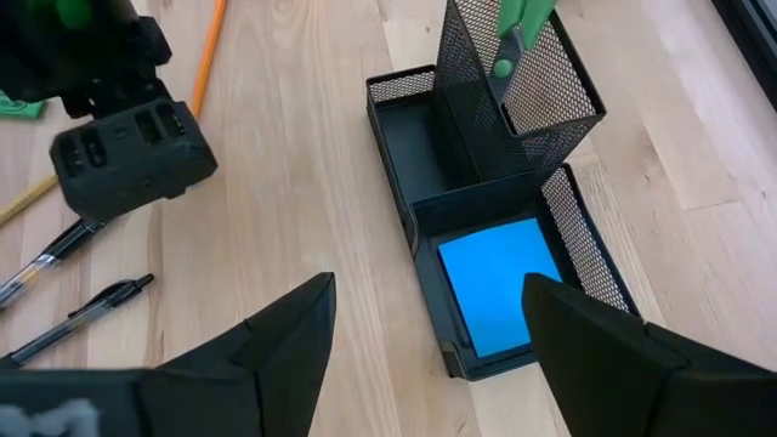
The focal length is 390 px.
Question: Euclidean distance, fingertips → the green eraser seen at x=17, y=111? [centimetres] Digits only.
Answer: 36.0

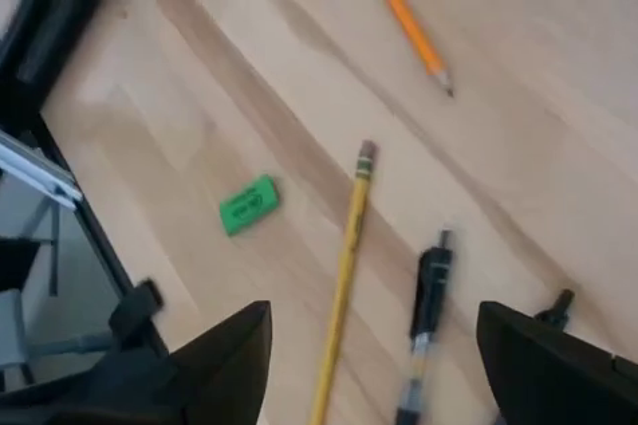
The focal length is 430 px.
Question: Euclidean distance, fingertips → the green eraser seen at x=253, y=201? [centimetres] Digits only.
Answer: 17.8

